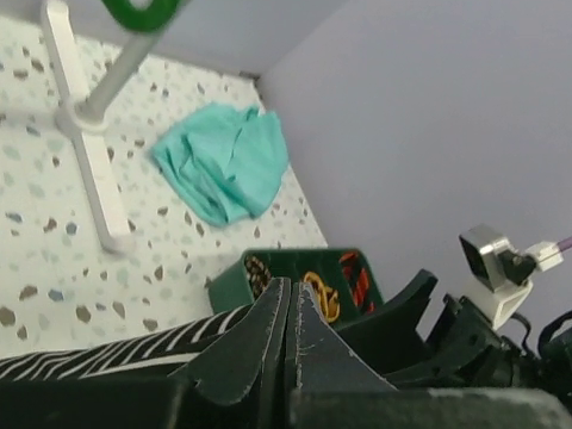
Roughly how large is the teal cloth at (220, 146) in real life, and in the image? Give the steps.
Real size ~ 19.9 cm
Endpoints: (198, 110), (261, 212)
Size in the image = sqrt((261 - 198)**2 + (212 - 110)**2) = 120 px
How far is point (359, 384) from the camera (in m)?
0.074
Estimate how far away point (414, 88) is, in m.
0.847
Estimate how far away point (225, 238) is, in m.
0.695
